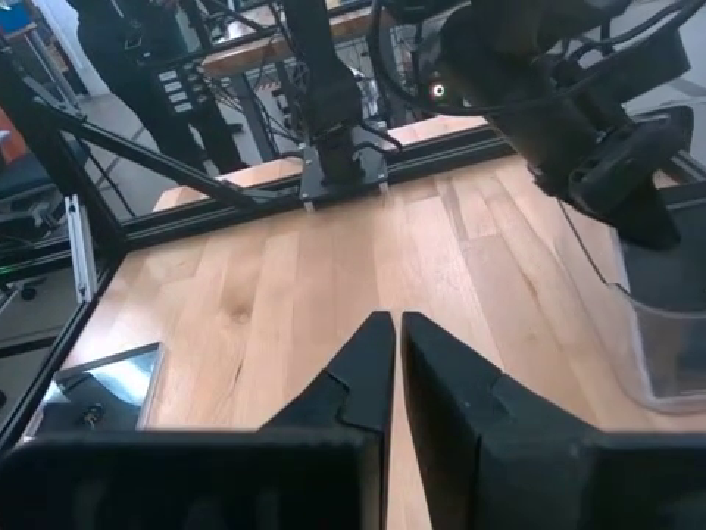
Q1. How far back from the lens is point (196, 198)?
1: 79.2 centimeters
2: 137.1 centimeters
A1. 1

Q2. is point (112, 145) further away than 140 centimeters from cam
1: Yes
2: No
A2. 2

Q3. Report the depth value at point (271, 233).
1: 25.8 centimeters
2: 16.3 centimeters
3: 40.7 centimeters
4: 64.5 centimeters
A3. 4

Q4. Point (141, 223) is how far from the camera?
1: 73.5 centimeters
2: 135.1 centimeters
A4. 1

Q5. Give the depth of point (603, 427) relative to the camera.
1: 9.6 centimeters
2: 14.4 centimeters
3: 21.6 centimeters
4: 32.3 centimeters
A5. 4

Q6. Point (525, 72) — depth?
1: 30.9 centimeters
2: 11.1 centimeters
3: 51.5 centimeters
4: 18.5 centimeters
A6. 1

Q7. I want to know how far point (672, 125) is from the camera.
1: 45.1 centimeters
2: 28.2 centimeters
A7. 2

